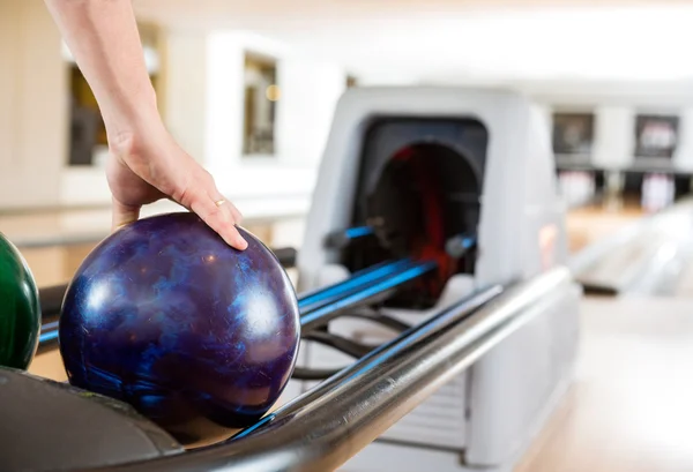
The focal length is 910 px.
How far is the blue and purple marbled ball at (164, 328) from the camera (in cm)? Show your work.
Endpoints: (58, 328), (299, 328)
True size ≈ 26.1 cm
Size in pixels = 299 - 58 = 241 px
Distance = focal length * true size / size in pixels = 910 * 26.1 / 241 = 98.6 cm
